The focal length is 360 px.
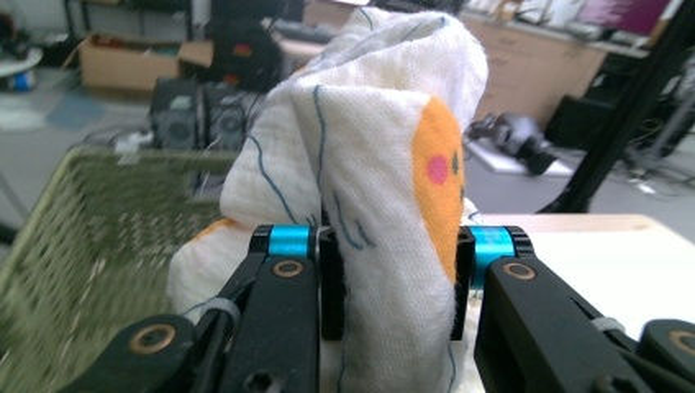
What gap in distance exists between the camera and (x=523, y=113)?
3.122 metres

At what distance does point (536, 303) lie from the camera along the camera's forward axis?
63 mm

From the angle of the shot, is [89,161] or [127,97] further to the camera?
[127,97]

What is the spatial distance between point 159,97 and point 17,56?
1.406m

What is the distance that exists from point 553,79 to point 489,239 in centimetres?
352.4

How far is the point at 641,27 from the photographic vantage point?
3038 millimetres

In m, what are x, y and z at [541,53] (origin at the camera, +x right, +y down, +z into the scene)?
(1.554, -1.151, 2.831)

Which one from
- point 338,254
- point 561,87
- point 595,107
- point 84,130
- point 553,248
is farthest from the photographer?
point 561,87

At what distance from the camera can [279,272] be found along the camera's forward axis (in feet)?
0.236

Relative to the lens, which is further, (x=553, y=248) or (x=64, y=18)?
(x=64, y=18)

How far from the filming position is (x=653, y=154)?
3.151 metres

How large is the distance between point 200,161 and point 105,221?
103 millimetres

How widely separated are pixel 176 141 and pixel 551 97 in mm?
3052

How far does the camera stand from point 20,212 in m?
1.269

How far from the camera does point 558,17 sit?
3136mm

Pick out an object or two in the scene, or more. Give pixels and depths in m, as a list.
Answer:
- cloth [386, 179]: 0.072 m
- basket [90, 221]: 0.311 m

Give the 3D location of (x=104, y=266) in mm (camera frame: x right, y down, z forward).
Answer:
(-229, 65, 332)

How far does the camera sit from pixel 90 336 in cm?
27.7
